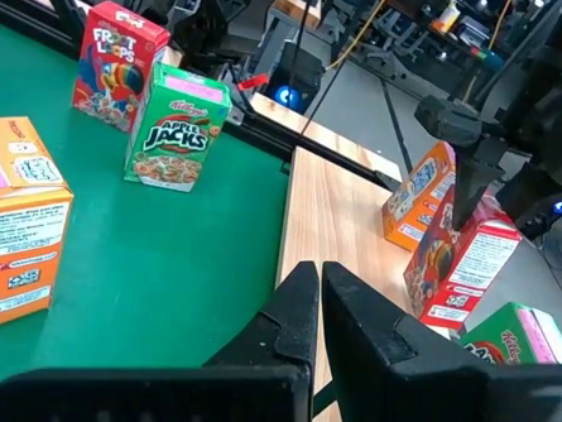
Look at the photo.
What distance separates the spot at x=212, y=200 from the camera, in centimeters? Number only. 47.6
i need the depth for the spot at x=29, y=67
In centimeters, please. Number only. 49.6
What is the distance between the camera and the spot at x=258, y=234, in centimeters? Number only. 47.1
